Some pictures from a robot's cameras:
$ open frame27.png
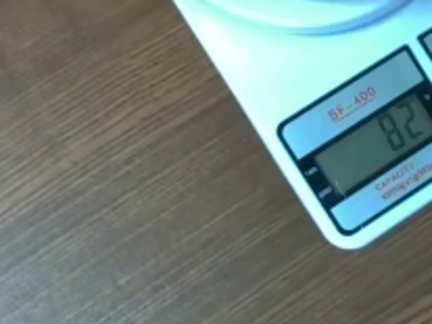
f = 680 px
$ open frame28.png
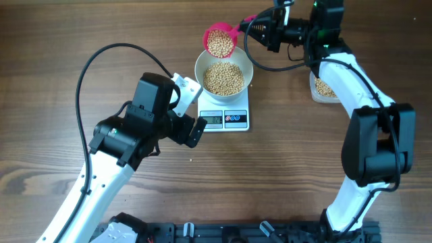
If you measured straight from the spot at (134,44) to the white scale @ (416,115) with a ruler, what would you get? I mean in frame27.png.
134 mm
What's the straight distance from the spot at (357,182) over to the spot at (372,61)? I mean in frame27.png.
52 mm
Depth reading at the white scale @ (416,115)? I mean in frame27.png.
279 mm
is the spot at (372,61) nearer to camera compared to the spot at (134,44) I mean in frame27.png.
Yes
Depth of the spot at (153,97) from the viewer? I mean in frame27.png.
320 mm
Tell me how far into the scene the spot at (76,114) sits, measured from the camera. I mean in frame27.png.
324 mm
